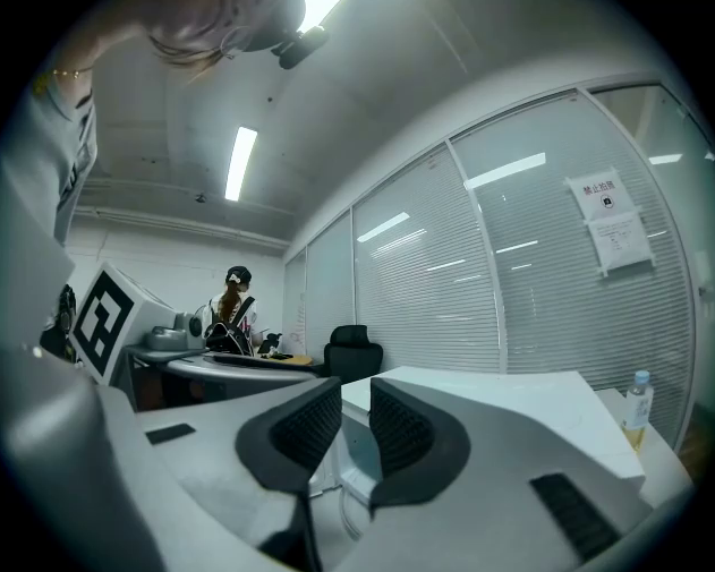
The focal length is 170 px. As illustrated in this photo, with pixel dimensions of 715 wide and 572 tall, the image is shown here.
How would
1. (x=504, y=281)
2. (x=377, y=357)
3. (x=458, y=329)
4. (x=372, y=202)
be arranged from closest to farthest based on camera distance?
(x=504, y=281) < (x=458, y=329) < (x=377, y=357) < (x=372, y=202)

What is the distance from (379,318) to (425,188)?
3.293 feet

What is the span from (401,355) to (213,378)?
112.7 cm

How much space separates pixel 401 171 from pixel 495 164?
726 mm

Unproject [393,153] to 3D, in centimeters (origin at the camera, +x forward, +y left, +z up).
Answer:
(132.6, -32.5, 121.1)

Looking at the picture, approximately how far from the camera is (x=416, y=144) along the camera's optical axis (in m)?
1.14

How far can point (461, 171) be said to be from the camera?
85.8 centimetres

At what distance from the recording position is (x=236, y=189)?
176.9 centimetres

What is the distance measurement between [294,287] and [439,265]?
2.32 metres

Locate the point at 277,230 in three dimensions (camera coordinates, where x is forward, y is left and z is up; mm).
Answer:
(3199, 1620, 1129)

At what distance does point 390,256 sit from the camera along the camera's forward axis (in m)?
1.25

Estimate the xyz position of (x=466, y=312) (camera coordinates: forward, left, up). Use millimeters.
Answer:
(794, -566, -132)

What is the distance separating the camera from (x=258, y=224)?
9.831ft

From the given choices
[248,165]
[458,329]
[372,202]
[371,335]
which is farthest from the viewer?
[248,165]

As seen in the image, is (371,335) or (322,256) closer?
(371,335)

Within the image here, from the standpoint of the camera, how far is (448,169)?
0.94 metres

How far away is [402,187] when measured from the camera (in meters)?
1.23

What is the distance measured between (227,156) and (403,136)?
235.0 cm

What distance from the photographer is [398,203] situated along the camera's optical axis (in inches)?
49.05

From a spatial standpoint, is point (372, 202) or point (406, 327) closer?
point (406, 327)

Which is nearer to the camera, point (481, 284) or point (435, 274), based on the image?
point (481, 284)

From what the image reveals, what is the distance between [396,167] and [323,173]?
5.094ft

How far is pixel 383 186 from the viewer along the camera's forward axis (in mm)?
1394
